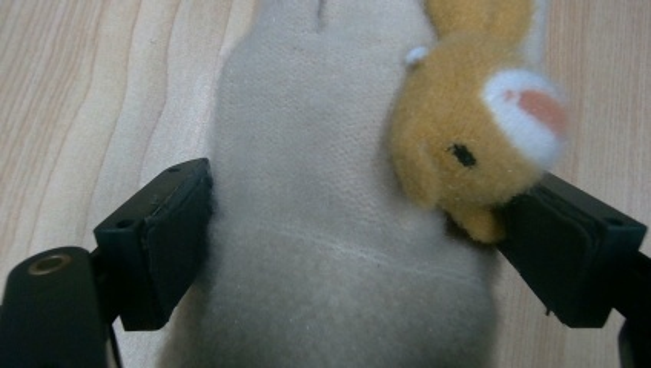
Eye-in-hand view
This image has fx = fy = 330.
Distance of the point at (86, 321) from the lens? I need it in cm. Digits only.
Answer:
4.7
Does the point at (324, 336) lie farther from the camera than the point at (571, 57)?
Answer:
no
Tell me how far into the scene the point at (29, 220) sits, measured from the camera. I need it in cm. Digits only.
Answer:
10.5
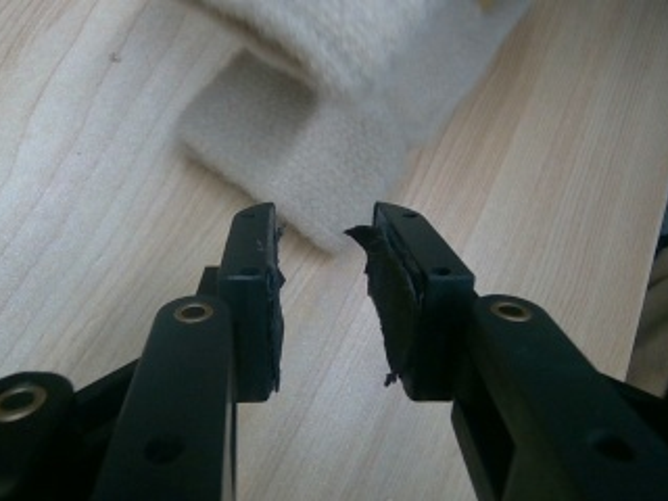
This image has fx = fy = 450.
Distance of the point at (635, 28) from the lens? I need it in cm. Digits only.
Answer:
25.8
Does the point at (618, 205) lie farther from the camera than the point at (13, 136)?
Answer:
yes
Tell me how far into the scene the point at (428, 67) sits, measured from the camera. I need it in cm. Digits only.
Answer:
20.3
